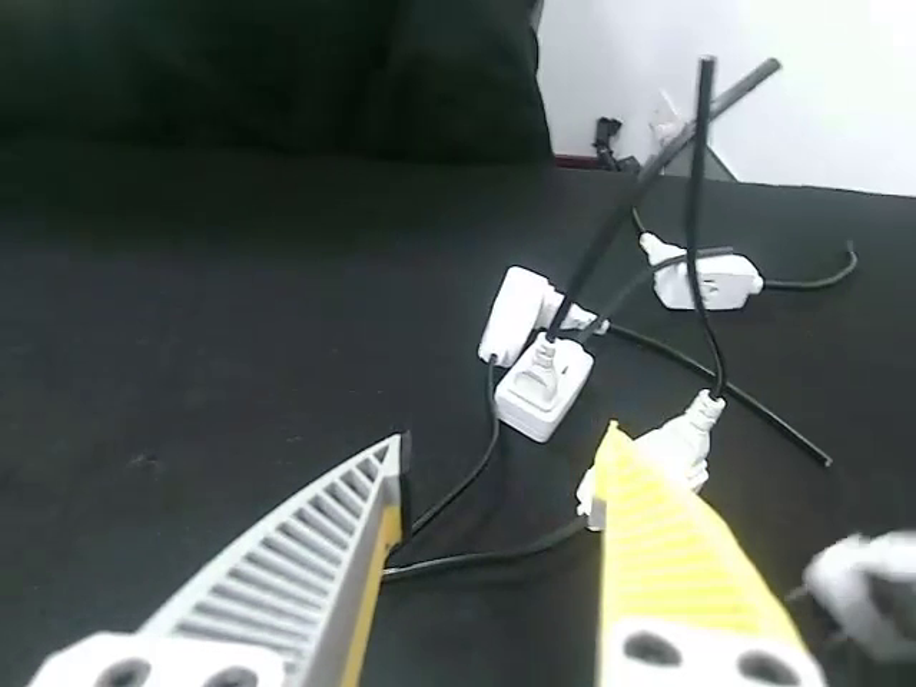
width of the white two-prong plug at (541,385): 3 cm
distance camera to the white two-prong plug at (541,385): 28 cm
